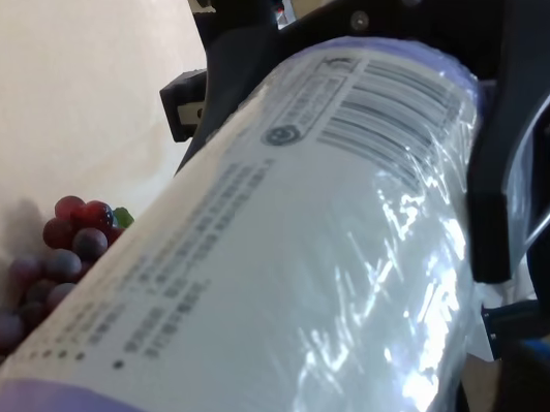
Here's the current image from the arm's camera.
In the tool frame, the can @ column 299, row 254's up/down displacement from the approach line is 1.4 inches up.
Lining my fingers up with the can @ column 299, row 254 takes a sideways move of 0.2 inches right.
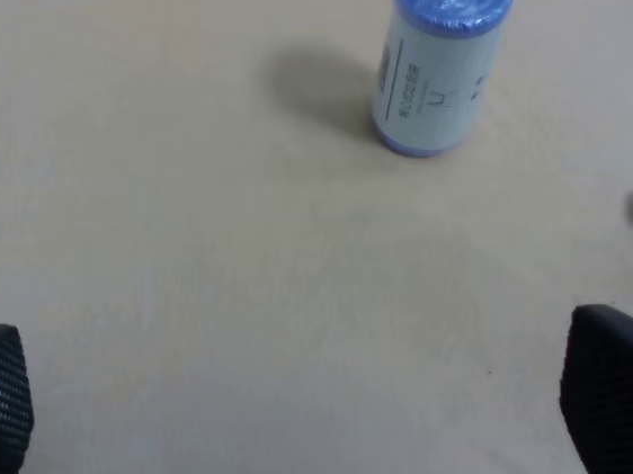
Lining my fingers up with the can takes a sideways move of 3.5 inches right.
